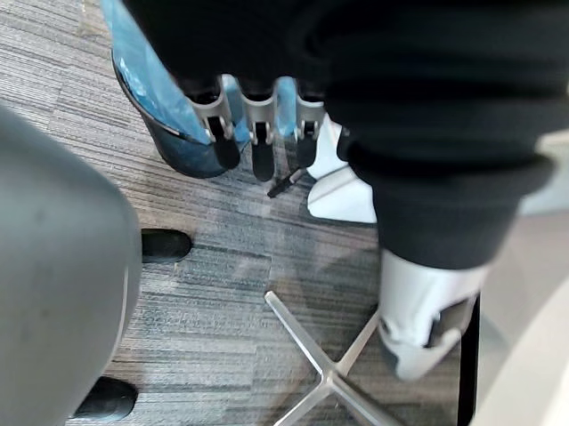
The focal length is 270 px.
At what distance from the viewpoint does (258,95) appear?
5.00 inches

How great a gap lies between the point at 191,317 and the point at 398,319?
22.21 inches

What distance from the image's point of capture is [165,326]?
0.54 m

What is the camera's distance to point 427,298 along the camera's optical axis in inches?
2.43

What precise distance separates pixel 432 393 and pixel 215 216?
0.74 m

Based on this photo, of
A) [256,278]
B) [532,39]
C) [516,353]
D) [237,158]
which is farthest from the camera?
[256,278]

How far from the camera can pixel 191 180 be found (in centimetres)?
59.3

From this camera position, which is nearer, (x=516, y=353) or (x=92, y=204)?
(x=516, y=353)

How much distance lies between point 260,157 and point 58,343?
15.8cm

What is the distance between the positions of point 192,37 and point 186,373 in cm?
61.7

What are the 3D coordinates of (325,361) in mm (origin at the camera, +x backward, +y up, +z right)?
(-556, -313, 87)

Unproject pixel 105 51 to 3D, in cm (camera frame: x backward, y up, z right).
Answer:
(-57.5, 33.1, -36.5)

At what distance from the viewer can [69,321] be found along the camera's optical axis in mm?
163

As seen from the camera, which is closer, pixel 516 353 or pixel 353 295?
pixel 516 353

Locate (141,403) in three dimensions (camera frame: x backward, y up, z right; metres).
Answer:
(-0.505, -0.358, -0.268)

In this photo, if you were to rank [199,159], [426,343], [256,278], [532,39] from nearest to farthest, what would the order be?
[532,39]
[426,343]
[199,159]
[256,278]

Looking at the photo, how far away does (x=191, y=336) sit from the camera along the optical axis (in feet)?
1.80

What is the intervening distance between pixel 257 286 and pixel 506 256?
664mm

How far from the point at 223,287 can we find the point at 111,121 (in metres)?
0.41

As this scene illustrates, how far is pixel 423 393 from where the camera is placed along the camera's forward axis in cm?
69.7

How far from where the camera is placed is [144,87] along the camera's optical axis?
0.33 meters

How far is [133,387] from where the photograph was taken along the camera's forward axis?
50.5 cm

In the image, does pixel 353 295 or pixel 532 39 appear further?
pixel 353 295
